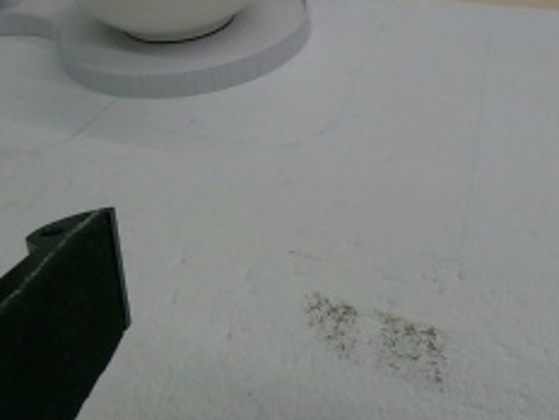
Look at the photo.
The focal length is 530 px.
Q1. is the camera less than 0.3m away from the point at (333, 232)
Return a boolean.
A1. True

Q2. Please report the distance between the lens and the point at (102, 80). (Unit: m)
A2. That's 0.310m.

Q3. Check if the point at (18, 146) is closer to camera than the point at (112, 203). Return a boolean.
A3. False

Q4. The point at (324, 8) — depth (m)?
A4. It's 0.381m away.

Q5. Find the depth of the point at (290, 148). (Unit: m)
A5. Somewhere near 0.260m.

